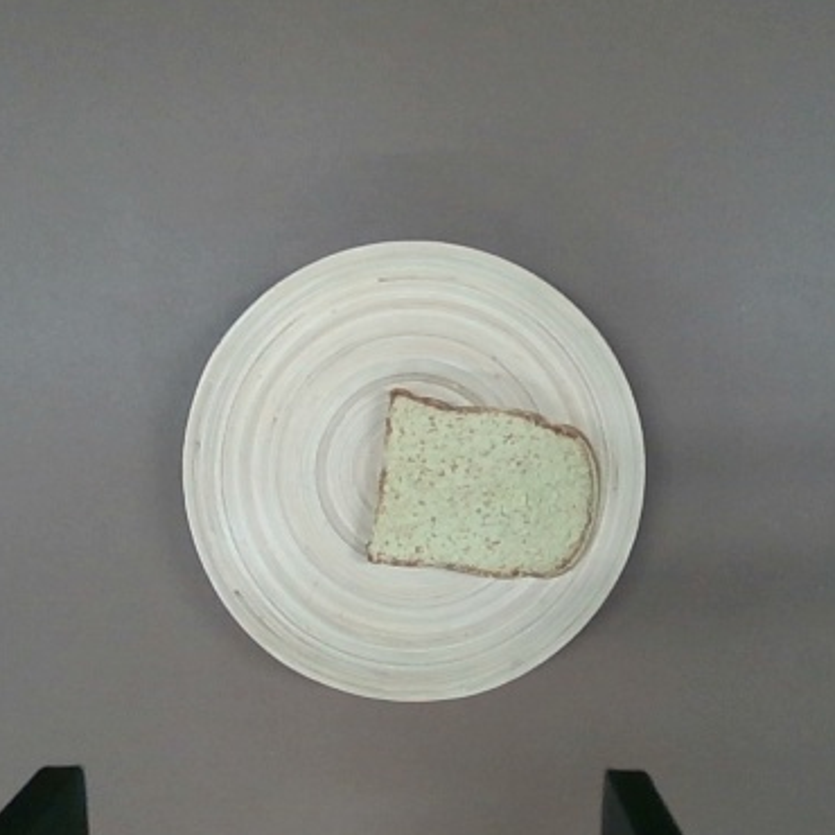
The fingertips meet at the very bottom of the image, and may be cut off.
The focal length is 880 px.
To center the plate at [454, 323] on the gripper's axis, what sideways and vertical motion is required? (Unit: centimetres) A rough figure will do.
5 cm right / 13 cm up.
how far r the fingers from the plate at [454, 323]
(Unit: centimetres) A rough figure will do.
44 cm.
